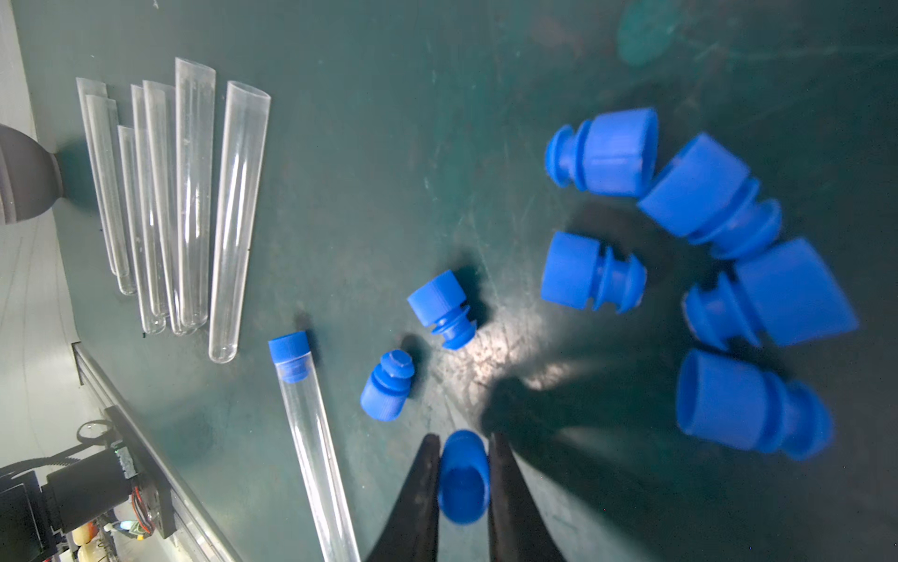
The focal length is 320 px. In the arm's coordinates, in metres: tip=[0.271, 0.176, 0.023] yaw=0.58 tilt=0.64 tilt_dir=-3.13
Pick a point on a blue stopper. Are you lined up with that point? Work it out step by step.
Blue stopper: at (463, 481)
Going straight down, the gripper lands at: (483, 429)
Gap right in the image ~ 0.008 m (measured in the arm's xy plane; from this camera angle, the point appears left of the landing spot)
Gap up in the image ~ 0.003 m
Image right, in the arm's axes = (cos(yaw), sin(yaw)) = (cos(0.58), sin(0.58)) = (0.836, 0.548)
Image up, in the arm's axes = (-sin(yaw), cos(yaw)) = (-0.548, 0.836)
Move = gap right * image right + gap up * image up = 0.008 * (0.836, 0.548) + 0.003 * (-0.548, 0.836) = (0.005, 0.007) m
Goal = tip + move = (0.271, 0.176) + (0.005, 0.007) = (0.276, 0.183) m
Distance to move = sqrt(0.005**2 + 0.007**2) = 0.009 m
Lined up (within 0.02 m)? 0.009 < 0.02, so yes
